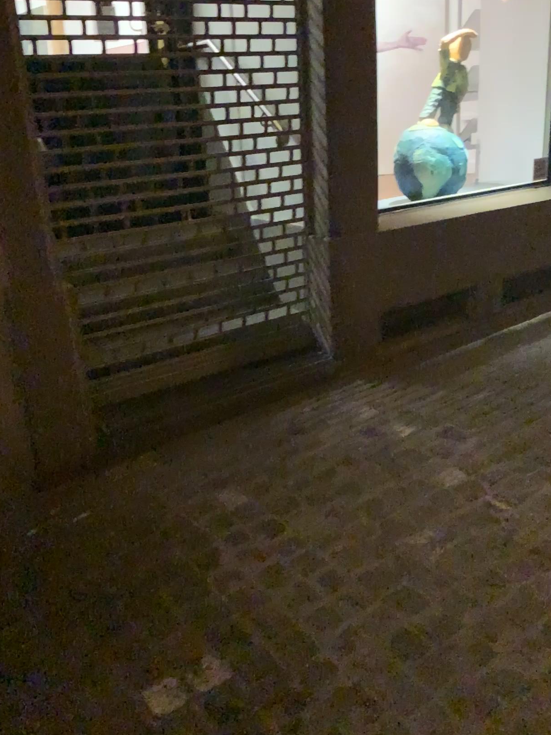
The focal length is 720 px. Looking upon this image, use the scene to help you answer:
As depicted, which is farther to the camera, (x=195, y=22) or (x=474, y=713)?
(x=195, y=22)

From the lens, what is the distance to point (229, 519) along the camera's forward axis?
2.34 meters

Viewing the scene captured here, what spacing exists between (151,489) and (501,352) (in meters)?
1.80

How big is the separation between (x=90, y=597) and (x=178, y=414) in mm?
969

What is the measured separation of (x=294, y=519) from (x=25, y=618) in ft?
2.73

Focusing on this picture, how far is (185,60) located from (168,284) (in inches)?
33.7

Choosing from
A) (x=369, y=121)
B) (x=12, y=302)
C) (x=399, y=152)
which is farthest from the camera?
(x=399, y=152)

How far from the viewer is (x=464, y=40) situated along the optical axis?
3838 mm

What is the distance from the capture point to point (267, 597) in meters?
2.00

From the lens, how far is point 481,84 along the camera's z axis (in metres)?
4.29

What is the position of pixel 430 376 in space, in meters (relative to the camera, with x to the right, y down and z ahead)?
(0.69, 0.04, 3.21)

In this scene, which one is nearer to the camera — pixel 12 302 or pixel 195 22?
pixel 12 302

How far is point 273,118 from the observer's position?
118 inches

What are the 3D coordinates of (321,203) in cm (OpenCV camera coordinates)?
(20, -71, 310)

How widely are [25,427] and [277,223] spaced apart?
136 centimetres

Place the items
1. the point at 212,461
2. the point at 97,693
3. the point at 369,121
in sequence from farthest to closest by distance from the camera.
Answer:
the point at 369,121 → the point at 212,461 → the point at 97,693

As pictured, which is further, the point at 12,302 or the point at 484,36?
the point at 484,36

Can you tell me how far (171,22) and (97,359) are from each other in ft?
4.24

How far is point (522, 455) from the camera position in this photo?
256cm

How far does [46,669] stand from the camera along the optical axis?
1.82m

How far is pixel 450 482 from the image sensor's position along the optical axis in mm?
2444

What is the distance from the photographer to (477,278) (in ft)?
12.1

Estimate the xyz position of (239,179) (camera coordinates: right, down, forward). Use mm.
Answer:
(-147, -778, 2964)
